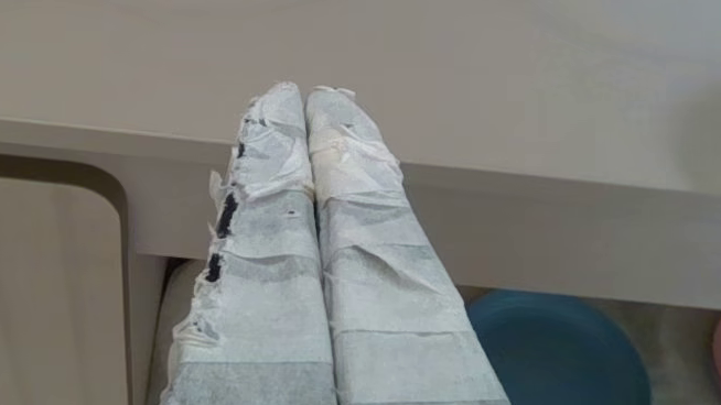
Query: i need the depth for the spot at pixel (x=565, y=222)
Use mm. Answer in a sentence.
Result: Seen from the camera, the spot at pixel (x=565, y=222) lies at a depth of 386 mm.
Query: Estimate the distance from the camera to the spot at pixel (x=21, y=245). Use mm. Answer in a sentence.
Result: Judging by eye, the spot at pixel (x=21, y=245) is 363 mm from the camera.
Query: Which is nearer in depth, the spot at pixel (x=29, y=22) or the spot at pixel (x=40, y=364)? Answer in a sentence.
Result: Of the two, the spot at pixel (x=29, y=22) and the spot at pixel (x=40, y=364), the one nearest the camera is the spot at pixel (x=29, y=22).
Query: What is the depth value of the spot at pixel (x=569, y=83) in mm? Answer in a sentence.
Result: The z-distance from the camera to the spot at pixel (x=569, y=83) is 411 mm.
Query: What depth does the camera see the spot at pixel (x=561, y=263) at in mm? Answer in a sentence.
Result: The range from the camera to the spot at pixel (x=561, y=263) is 418 mm.
Query: depth of the spot at pixel (x=423, y=24)
Use mm. Answer in a sentence.
Result: The depth at the spot at pixel (x=423, y=24) is 425 mm.
Query: how far the spot at pixel (x=561, y=263) from the spot at pixel (x=423, y=24)
Use mm. Reply in plain English.
Result: Straight-line distance, the spot at pixel (x=561, y=263) to the spot at pixel (x=423, y=24): 155 mm.
